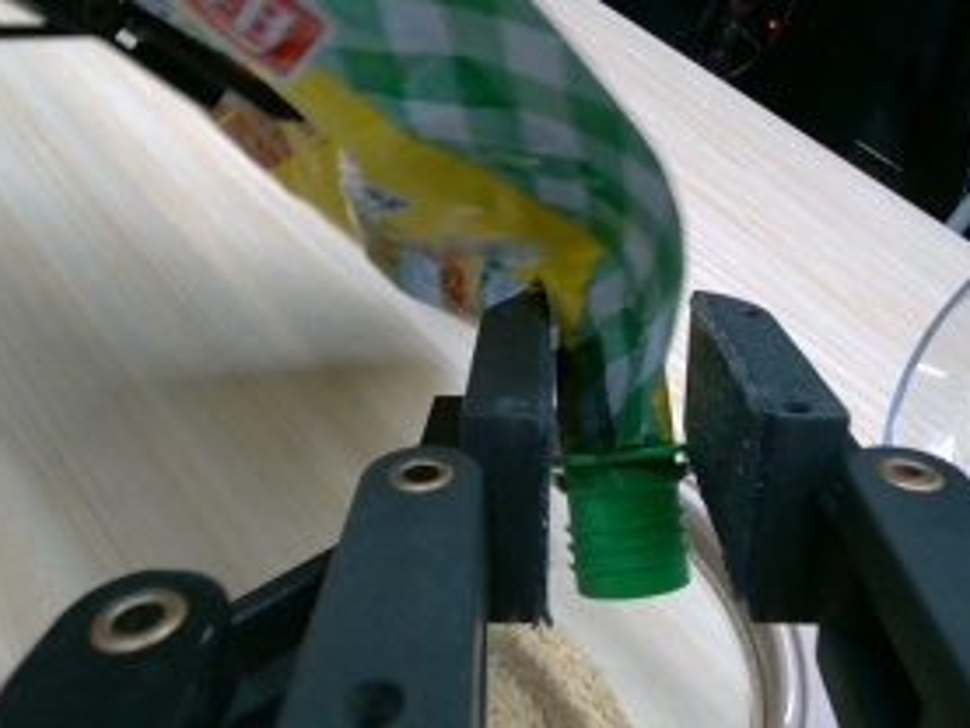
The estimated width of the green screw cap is 1.4 centimetres.
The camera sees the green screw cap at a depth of 9.9 centimetres.
